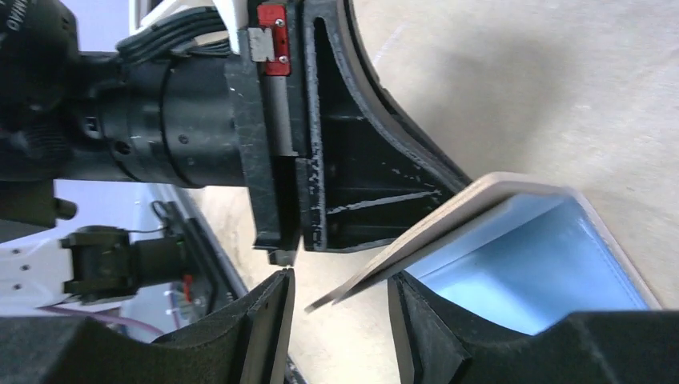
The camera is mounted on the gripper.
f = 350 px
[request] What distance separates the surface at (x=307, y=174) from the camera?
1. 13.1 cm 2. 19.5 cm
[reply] 1
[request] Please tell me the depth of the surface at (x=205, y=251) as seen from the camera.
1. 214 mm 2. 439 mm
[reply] 2
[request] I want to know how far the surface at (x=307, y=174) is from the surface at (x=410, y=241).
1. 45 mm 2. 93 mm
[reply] 1
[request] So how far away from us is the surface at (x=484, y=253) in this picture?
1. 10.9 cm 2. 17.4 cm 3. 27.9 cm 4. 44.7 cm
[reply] 2
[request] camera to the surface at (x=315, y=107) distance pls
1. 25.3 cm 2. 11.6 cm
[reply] 2
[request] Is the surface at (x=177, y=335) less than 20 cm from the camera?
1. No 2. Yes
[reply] 2
